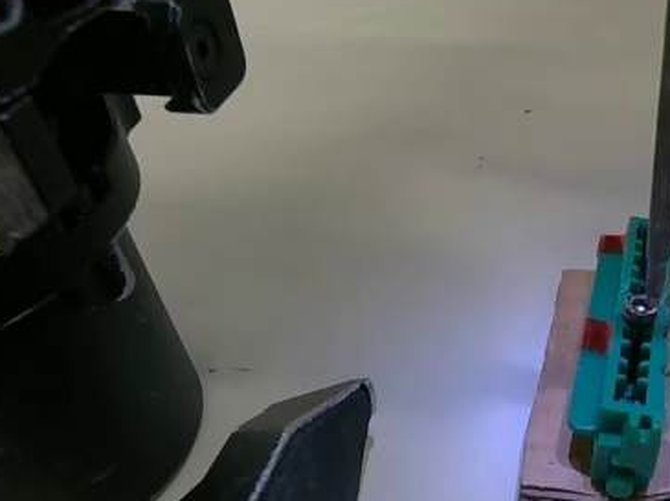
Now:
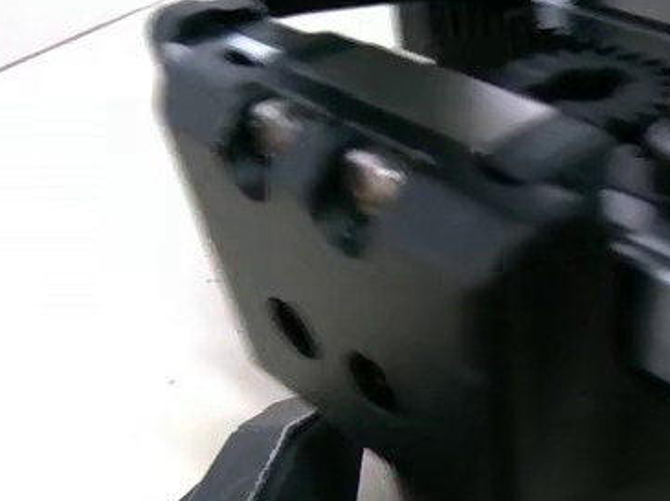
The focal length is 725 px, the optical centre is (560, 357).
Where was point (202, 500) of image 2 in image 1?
on the gripper
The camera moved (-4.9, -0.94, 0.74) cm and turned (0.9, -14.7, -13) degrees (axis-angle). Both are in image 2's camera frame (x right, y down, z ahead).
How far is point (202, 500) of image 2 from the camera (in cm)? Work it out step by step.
Same point in image 1: it moves with the camera, so can't triangulate
Depth ≈ 6.6 cm
